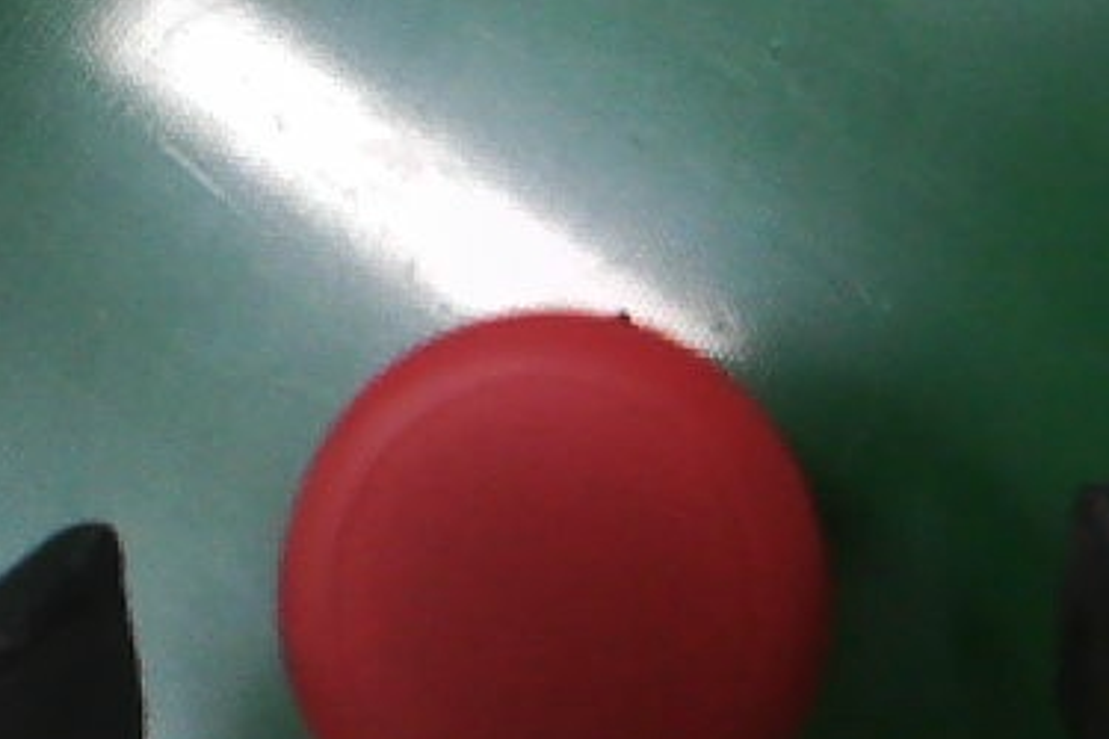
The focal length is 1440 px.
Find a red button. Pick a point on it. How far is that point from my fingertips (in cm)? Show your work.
Where the fingertips would meet: at (609, 619), depth ≈ 11.7 cm
Red button: at (554, 595), depth ≈ 11.2 cm
Forward = object depth - fingertip depth = 11.2 - 11.7 = -0.5 cm
Right of the fingertips ≈ -0.4 cm
Down from the fingertips ≈ -0.3 cm
Distance = sqrt(forward^2 + right^2 + down^2) = sqrt((-0.5)^2 + (-0.4)^2 + (-0.3)^2) = 0.7 cm
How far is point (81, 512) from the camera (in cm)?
17.5
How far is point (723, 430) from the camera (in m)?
0.12
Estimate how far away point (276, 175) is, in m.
0.18
